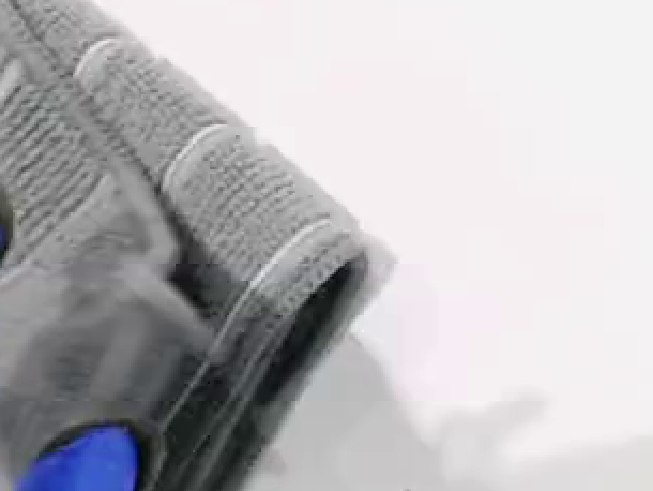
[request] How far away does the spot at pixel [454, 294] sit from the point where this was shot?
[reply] 17.7 cm.
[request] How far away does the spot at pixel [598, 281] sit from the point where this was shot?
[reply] 16.8 cm.
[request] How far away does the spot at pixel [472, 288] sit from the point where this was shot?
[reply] 17.6 cm.
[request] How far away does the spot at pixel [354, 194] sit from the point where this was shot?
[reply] 17.9 cm.
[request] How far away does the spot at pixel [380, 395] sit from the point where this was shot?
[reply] 18.7 cm.
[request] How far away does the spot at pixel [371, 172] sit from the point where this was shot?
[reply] 17.7 cm.
